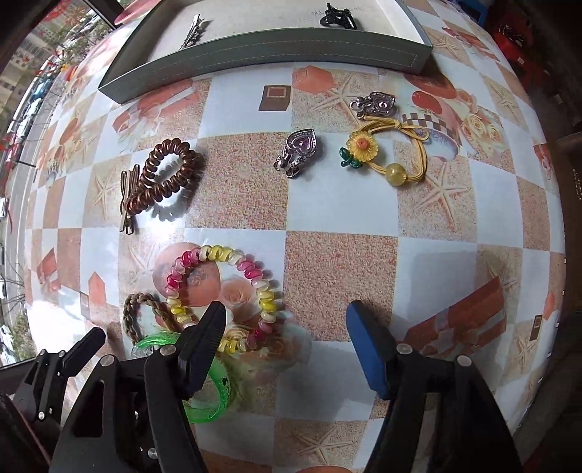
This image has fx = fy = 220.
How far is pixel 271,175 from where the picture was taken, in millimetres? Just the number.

129

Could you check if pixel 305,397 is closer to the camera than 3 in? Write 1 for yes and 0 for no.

0

